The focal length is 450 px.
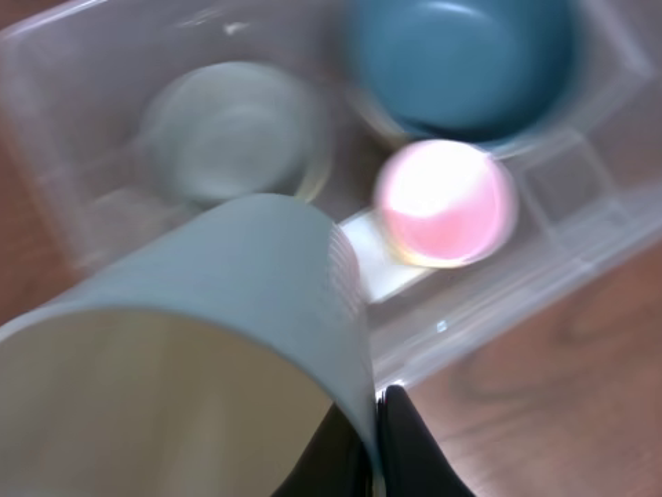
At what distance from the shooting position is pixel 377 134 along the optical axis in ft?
1.264

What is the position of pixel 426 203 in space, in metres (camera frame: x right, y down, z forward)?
(0.054, -0.025, 0.247)

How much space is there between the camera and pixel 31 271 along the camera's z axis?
0.370m

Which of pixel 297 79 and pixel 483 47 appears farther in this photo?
pixel 297 79

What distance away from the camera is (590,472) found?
1.127ft

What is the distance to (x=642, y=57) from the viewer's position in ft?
1.309

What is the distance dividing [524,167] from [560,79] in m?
0.091

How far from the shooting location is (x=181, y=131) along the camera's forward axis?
1.183 feet

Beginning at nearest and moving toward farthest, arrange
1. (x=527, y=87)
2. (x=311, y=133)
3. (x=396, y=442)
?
(x=396, y=442)
(x=527, y=87)
(x=311, y=133)

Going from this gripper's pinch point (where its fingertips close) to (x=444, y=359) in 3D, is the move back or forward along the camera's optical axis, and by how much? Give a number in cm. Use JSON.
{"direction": "forward", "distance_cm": 26.3}

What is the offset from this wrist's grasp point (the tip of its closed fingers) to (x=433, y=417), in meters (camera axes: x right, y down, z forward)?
(0.076, 0.101, 0.256)

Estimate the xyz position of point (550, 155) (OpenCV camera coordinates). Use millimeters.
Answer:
(195, -83, 384)

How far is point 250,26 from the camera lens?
0.401 m

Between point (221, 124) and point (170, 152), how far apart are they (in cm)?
4.6

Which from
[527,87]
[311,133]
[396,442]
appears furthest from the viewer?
[311,133]

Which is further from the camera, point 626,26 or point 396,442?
point 626,26

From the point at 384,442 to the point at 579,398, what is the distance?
1.176ft

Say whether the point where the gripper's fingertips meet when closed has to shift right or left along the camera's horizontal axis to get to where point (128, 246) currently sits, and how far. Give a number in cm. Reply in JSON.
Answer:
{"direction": "left", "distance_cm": 16.8}

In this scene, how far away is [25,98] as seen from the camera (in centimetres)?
39.2

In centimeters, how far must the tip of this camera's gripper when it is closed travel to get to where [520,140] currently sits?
25.5

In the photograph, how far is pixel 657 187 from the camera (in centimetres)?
37.9

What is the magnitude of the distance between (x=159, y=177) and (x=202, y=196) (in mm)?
54

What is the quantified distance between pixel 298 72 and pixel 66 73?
19.7 cm

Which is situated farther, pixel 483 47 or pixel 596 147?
pixel 596 147

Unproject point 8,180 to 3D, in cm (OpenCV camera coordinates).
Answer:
(-26.2, -5.6, 38.2)

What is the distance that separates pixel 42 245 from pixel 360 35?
0.989 ft

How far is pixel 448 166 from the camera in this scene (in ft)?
0.817
